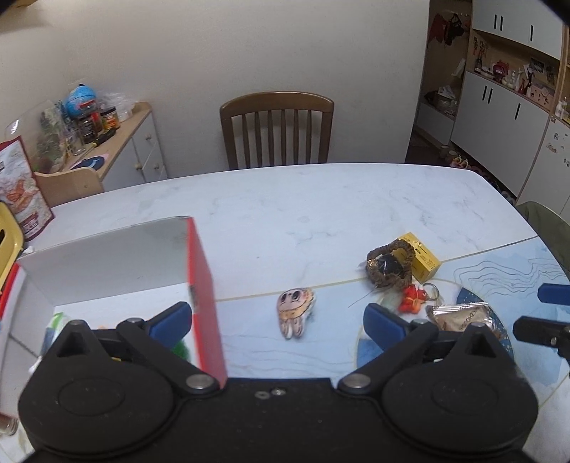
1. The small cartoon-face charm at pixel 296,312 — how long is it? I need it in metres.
0.054 m
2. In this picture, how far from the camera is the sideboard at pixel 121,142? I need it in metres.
0.649 m
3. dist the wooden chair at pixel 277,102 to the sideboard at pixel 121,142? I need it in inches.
23.3 in
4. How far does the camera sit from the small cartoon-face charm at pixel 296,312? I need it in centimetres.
27.6 cm
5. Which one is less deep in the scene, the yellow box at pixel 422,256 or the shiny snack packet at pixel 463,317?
the shiny snack packet
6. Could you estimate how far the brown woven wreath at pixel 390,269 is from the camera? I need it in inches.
12.5 in
